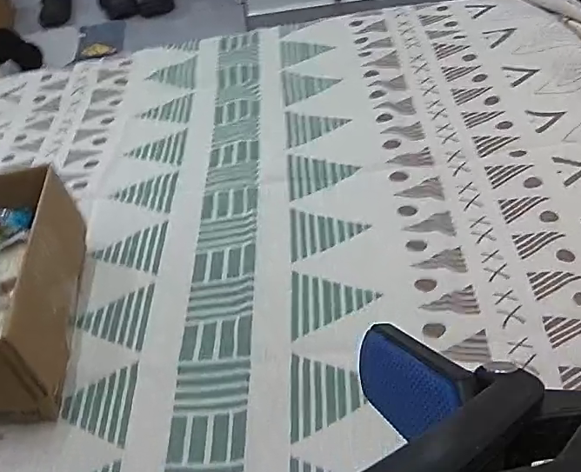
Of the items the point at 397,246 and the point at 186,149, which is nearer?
the point at 397,246

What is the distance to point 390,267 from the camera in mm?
510

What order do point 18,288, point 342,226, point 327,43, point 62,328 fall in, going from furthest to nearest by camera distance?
1. point 327,43
2. point 342,226
3. point 62,328
4. point 18,288

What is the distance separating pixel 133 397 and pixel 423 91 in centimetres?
43.9

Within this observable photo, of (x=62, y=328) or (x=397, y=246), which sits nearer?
(x=62, y=328)

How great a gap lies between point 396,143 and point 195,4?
159.6 cm

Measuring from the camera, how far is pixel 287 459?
0.400 meters

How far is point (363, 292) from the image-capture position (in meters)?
0.492

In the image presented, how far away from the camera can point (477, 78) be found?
68.2cm

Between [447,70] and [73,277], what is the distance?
1.513 ft

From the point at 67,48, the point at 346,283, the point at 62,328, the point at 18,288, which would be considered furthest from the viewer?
the point at 67,48

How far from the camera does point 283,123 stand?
2.226 ft

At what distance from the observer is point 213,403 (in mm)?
435

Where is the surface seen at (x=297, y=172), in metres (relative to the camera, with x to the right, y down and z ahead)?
(0.006, -0.060, 0.614)

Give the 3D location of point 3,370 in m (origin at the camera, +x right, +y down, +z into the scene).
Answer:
(-0.176, 0.089, 0.375)

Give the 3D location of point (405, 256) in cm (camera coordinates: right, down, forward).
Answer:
(9.3, 1.8, 51.7)

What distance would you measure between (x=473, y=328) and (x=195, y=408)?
203mm

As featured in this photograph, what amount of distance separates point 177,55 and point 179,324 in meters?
0.462

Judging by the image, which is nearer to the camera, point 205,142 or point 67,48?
point 205,142

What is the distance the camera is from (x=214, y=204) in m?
0.595

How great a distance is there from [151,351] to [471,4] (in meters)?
0.616

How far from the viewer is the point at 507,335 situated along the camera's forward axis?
44.3 centimetres

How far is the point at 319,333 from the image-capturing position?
1.536ft
